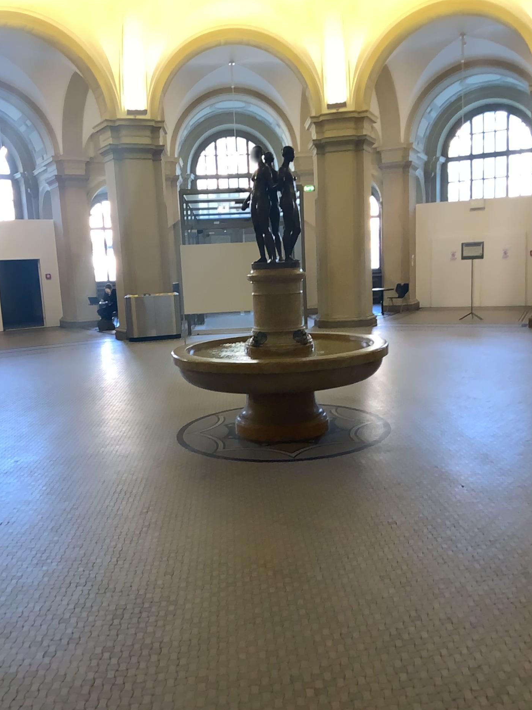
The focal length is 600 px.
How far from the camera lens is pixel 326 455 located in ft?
15.6

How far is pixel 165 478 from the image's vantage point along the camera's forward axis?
436 centimetres

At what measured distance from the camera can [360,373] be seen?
4901 mm

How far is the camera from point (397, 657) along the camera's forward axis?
232cm

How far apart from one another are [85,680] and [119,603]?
510 millimetres

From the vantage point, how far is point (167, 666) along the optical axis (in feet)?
7.66

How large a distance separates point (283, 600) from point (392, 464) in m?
1.97

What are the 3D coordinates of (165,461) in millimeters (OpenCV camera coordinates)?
(-791, 836, 4716)

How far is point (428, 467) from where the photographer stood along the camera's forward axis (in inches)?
172

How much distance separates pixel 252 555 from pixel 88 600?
85 cm

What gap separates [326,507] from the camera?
378cm

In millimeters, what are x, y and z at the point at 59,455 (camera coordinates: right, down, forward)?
(-1684, 826, 4919)

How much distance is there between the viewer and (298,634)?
2.48 m

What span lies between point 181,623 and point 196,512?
1.16 metres

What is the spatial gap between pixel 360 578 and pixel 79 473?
8.11 ft

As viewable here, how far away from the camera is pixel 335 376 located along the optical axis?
4.79 meters

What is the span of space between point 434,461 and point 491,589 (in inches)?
69.1

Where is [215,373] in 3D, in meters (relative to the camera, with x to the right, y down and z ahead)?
(-0.41, 0.15, 4.88)
